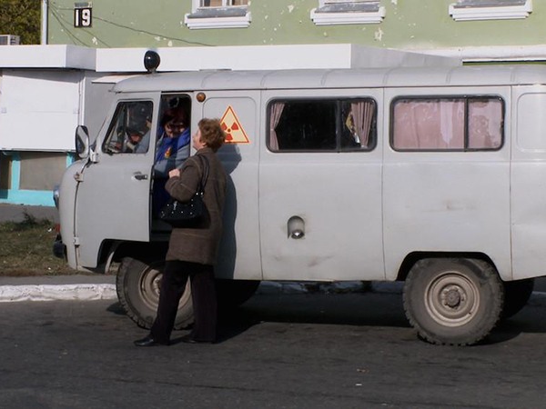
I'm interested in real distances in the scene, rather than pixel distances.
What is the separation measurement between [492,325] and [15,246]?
7.36 metres

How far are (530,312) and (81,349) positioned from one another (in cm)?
445

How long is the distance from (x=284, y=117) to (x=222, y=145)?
551mm

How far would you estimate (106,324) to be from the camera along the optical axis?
419 inches

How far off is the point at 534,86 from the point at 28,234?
8.72 meters

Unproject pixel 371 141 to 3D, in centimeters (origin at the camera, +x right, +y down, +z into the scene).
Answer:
(78, -50, 946)

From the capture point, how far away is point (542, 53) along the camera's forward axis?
20682 millimetres

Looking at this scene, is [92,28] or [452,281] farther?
[92,28]

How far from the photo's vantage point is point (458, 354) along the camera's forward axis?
918 cm

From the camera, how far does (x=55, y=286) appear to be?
39.7 ft

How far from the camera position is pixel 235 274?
9.86 metres

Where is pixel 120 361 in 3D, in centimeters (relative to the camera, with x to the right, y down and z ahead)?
(-113, 116, 892)

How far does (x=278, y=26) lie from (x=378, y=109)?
13937mm

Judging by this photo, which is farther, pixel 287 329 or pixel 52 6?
pixel 52 6

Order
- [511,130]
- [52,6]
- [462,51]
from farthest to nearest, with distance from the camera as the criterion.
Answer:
[52,6], [462,51], [511,130]

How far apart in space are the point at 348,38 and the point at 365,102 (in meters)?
13.2

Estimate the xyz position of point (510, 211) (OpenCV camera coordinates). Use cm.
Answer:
(180, 5, 910)

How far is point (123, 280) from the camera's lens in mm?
10302

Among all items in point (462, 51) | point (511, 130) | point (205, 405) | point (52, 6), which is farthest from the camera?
point (52, 6)

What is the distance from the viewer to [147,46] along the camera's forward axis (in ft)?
79.7

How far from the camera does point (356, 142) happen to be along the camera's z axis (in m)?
9.51

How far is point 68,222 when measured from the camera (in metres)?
10.3
